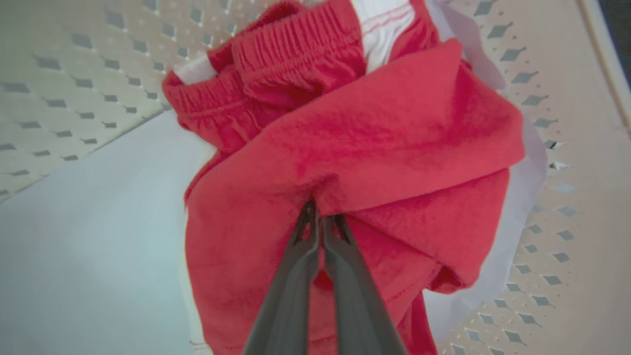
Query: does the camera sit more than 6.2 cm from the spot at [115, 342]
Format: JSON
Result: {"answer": true}
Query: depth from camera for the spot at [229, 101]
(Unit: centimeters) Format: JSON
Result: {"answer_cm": 12.1}
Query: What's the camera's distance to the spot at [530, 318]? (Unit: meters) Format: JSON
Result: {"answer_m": 0.123}
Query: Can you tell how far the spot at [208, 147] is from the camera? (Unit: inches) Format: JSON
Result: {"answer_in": 5.5}
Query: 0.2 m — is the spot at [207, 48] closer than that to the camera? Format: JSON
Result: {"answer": true}
